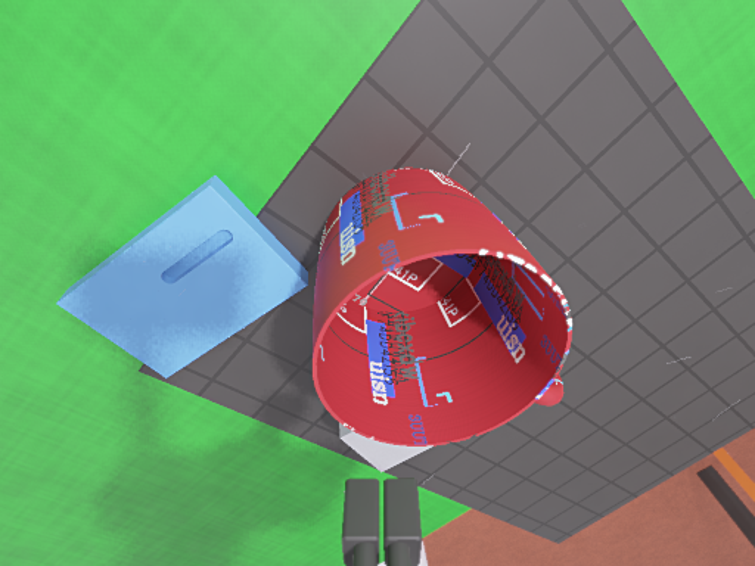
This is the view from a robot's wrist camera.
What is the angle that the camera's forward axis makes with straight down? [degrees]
34

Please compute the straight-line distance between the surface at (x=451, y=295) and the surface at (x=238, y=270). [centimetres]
10.9

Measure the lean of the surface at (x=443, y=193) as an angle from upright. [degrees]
4

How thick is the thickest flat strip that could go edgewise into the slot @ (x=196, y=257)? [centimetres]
0.7

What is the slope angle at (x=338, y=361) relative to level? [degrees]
88

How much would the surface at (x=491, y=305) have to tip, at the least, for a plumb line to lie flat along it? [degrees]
4

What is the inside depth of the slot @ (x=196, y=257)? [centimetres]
0.5

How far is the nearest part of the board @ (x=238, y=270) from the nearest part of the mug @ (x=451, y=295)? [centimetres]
0.8

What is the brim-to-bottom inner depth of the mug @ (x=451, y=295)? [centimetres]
8.0

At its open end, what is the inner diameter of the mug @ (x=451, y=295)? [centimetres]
8.7

